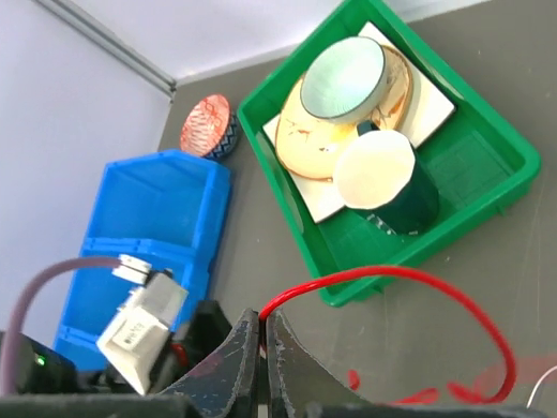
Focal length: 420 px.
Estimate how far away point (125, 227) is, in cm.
77.6
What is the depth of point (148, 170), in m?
0.720
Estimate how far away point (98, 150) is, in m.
0.859
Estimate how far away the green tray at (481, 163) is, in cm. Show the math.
Real size ≈ 24.6 cm
Edges: (293, 236), (457, 75)
Apparent size = √((457 - 293)² + (236 - 75)²) = 230 px
Depth = focal length × real size / apparent size = 420 × 24.6 / 230 = 44.9 cm
